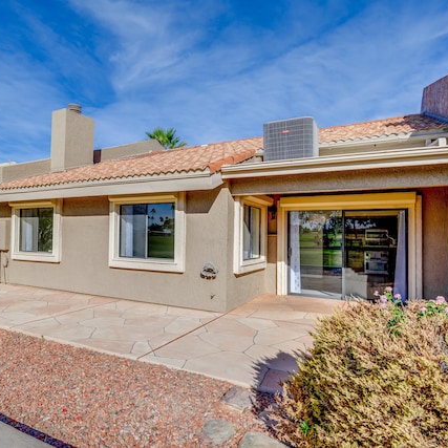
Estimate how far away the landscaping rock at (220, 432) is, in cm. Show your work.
Edges: (200, 432), (235, 432)
Physical size ≈ 36.6 cm
Size in the image = 235 − 200 = 35 px
Focal length ≈ 330 px
Distance from the camera = focal length × physical size / size in the image = 330 × 36.6 / 35 = 345.1 cm
